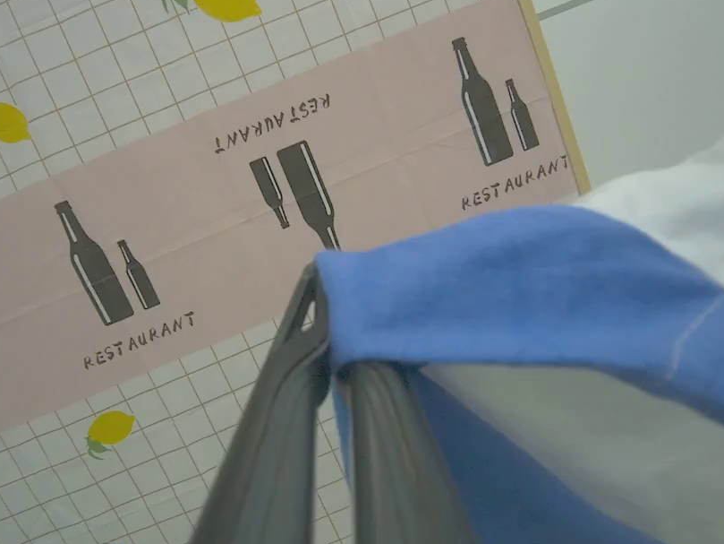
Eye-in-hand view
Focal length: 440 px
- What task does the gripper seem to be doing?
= Handling or folding a cloth
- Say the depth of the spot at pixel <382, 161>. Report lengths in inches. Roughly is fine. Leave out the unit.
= 24
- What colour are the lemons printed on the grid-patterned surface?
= Yellow
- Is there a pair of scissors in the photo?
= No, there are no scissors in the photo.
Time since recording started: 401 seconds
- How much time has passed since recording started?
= 401 seconds have passed since recording started.
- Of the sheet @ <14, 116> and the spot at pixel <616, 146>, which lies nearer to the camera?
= sheet @ <14, 116>
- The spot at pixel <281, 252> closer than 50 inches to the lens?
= Yes.
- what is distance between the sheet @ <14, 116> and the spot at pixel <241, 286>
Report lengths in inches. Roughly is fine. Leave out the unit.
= 15
